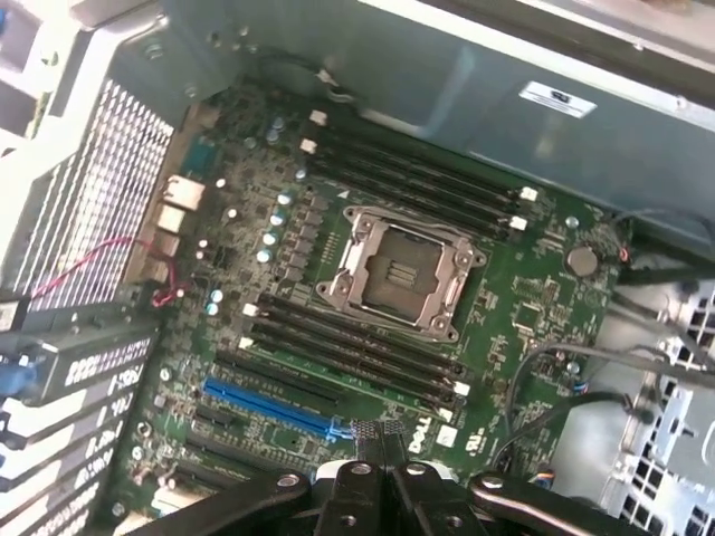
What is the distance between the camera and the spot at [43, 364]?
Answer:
19.5 centimetres.
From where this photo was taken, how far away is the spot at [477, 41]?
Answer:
15.6 centimetres.
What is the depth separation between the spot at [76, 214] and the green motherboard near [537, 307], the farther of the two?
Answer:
9.9 centimetres.
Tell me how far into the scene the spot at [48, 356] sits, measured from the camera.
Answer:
19.5 centimetres.
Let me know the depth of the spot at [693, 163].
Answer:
20.4 centimetres.
